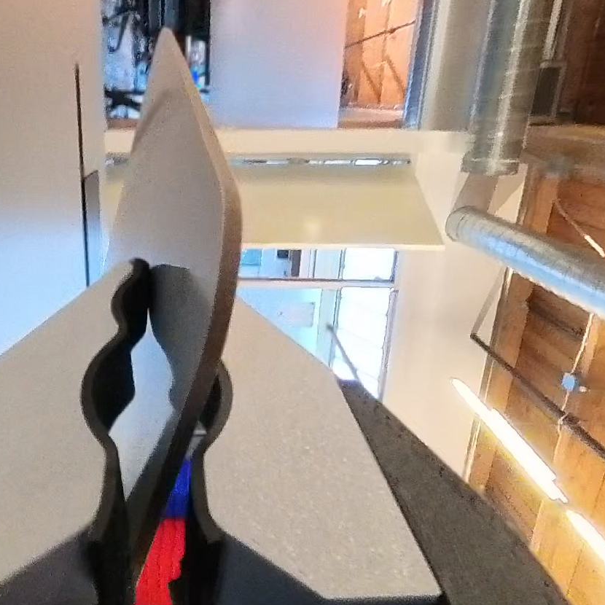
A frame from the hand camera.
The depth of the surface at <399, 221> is 399.8 centimetres.
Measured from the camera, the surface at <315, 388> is 9.6 centimetres away.
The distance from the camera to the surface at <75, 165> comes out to 57.0 centimetres.
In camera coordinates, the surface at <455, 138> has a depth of 417.9 centimetres.
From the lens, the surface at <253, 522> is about 7.1 centimetres away.
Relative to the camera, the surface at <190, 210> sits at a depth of 11.8 centimetres.
